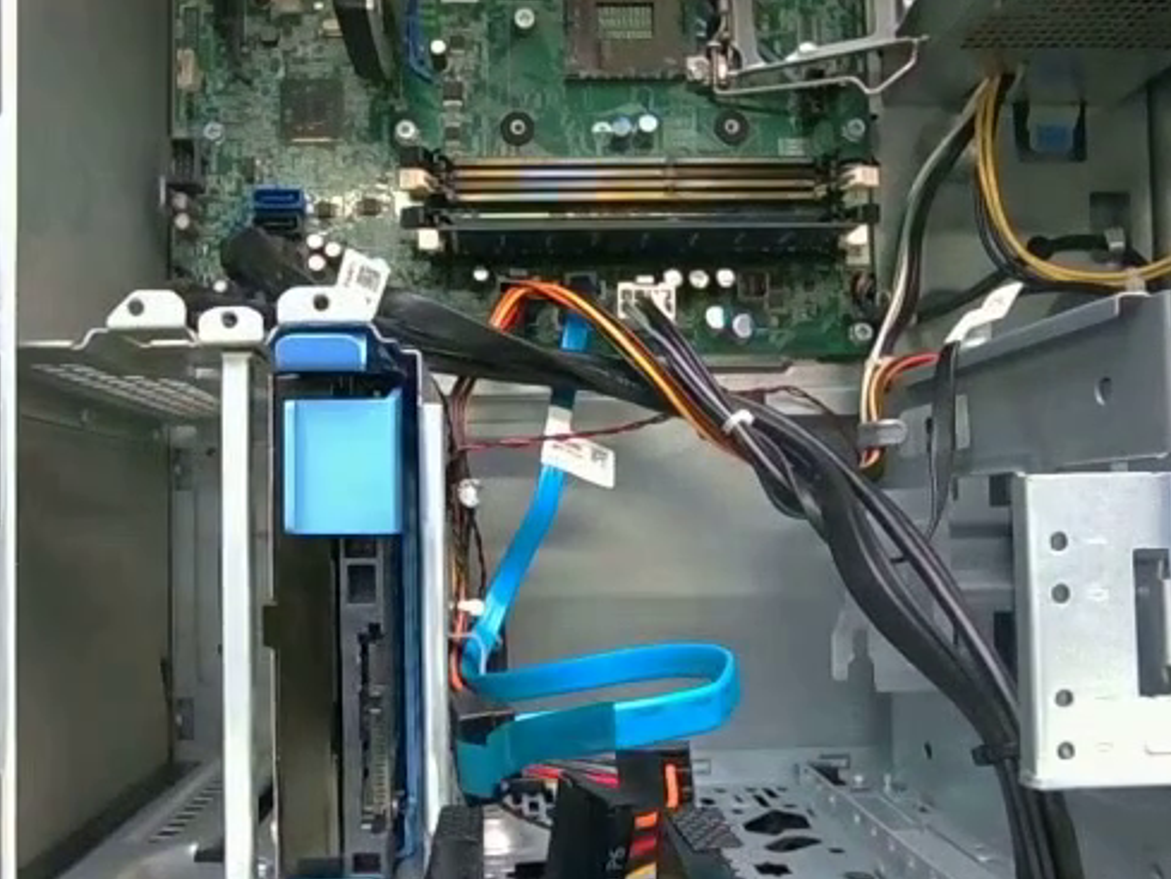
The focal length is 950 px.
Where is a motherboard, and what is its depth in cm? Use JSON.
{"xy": [441, 87], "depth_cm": 32.9}
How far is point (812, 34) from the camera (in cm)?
33.1
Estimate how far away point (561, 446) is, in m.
0.280
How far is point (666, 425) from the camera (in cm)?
34.5
